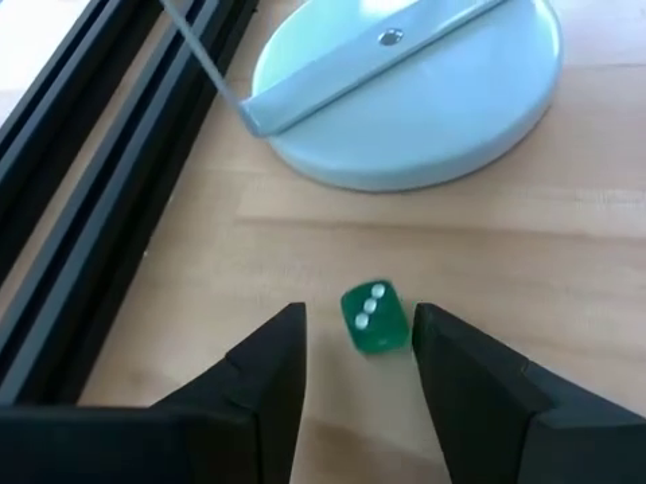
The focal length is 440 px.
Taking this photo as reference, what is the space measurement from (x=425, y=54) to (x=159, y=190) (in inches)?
3.76

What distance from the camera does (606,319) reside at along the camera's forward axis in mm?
103

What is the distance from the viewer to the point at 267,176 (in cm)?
14.3

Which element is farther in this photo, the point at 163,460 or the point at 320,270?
the point at 320,270

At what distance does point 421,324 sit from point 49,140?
0.146 m

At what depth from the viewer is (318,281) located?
0.122 meters

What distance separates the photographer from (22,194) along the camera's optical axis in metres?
0.151

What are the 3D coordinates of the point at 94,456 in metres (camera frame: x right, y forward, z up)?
(-0.020, 0.037, -0.018)

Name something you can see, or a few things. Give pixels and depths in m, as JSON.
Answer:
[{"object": "small green die", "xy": [374, 319], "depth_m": 0.110}]

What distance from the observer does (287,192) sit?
138mm

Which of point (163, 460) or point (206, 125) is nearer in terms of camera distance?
point (163, 460)

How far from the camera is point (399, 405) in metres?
0.104

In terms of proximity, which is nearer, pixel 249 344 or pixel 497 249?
pixel 249 344

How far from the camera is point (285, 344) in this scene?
8.0cm

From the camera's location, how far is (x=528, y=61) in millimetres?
129

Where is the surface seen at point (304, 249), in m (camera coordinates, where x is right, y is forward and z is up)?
(-0.005, 0.128, -0.002)

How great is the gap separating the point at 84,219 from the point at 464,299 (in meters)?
0.113
